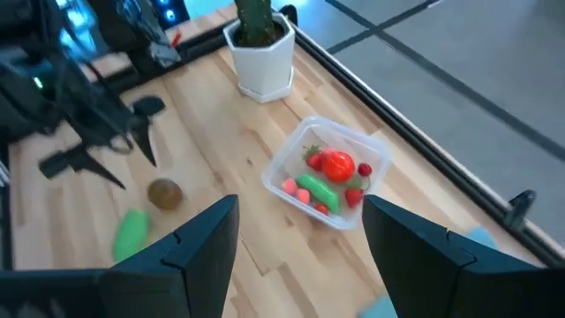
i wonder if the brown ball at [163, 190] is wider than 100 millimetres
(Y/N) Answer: N
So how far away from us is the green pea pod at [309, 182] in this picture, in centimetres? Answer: 49.6 centimetres
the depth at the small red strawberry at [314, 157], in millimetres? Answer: 521 millimetres
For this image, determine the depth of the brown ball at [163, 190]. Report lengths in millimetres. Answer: 504 millimetres
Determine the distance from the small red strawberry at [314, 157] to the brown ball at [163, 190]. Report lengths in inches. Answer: 10.7 inches
